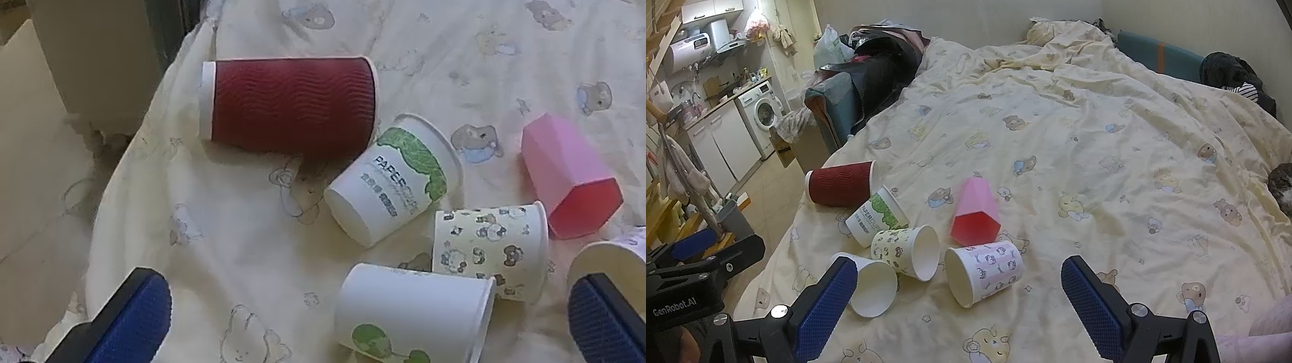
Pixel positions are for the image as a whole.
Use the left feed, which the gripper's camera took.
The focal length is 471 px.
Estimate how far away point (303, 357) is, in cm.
25.7
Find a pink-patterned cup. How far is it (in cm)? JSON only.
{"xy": [625, 264], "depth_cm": 26.6}
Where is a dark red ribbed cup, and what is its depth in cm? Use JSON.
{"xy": [289, 105], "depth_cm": 32.8}
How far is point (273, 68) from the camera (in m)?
0.336
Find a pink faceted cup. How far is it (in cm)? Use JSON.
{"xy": [570, 176], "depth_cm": 32.1}
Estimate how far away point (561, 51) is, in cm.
53.2
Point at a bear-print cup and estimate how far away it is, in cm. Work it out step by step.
Location: (490, 249)
Endpoints: (431, 252), (548, 252)
Apparent span = 548 - 431 = 117 px
Real span: about 7.1 cm
Distance from the camera = focal length * real span / apparent span = 471 * 7.1 / 117 = 28.6 cm
